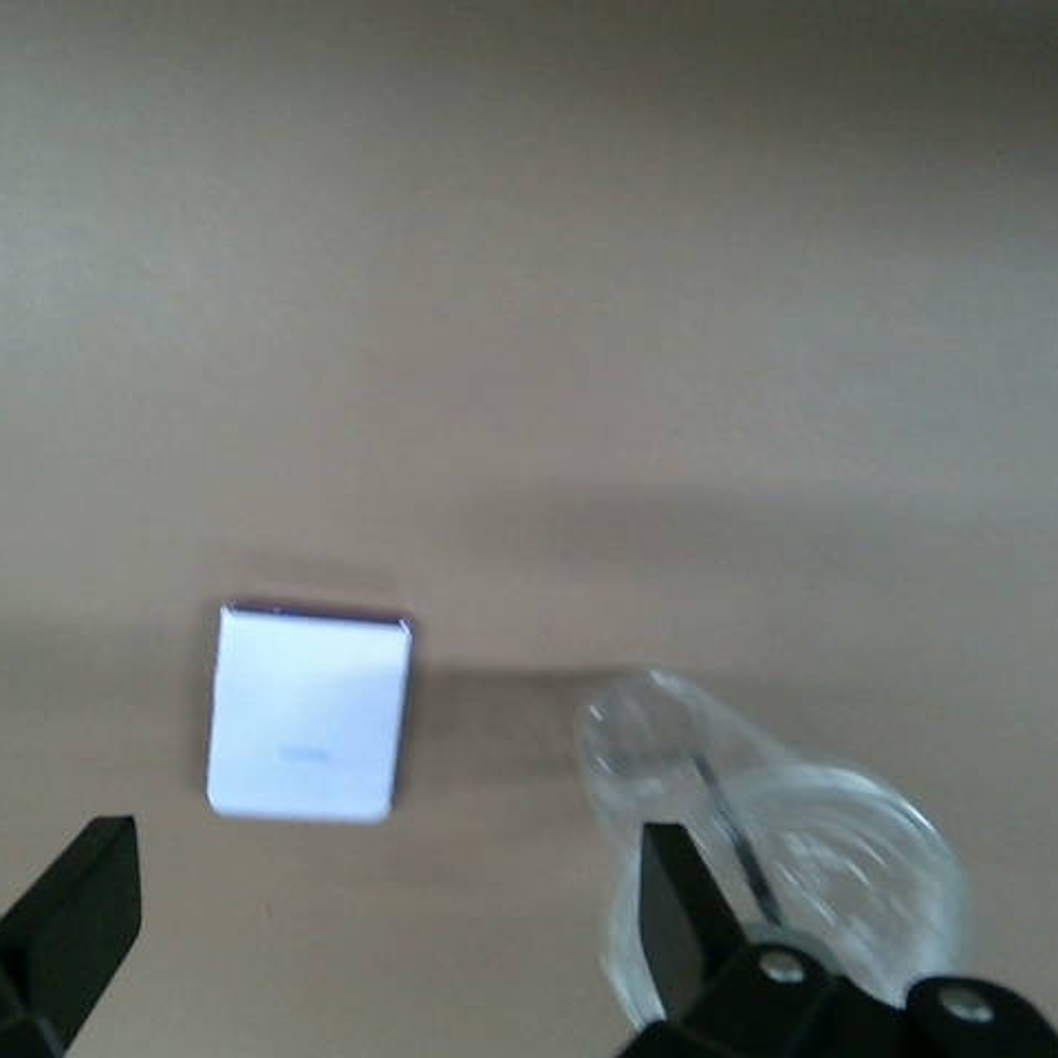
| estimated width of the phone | 0.079 m |
